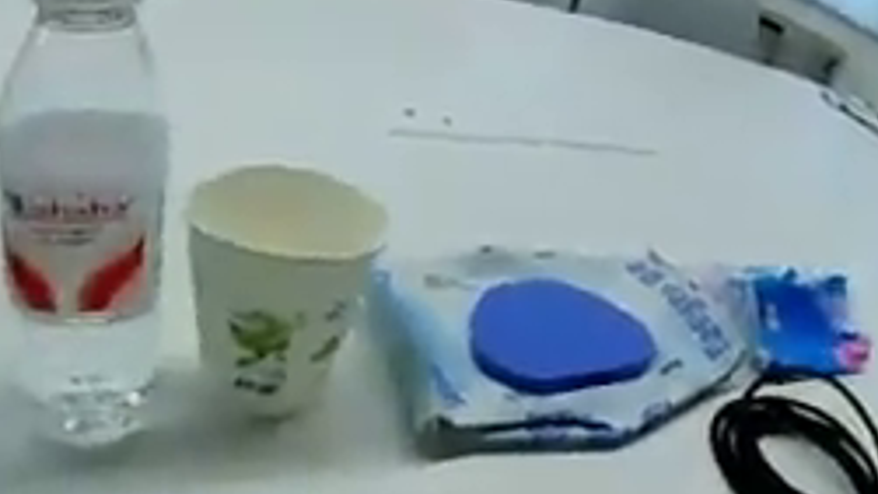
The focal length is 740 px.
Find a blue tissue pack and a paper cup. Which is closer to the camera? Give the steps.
Blue tissue pack: pixel (809, 317), depth ≈ 44.2 cm
Paper cup: pixel (285, 292), depth ≈ 24.6 cm
Comparison: 24.6 < 44.2
Answer: paper cup
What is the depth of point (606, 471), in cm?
30.6
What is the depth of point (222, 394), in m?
0.286
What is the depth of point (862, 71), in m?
2.165
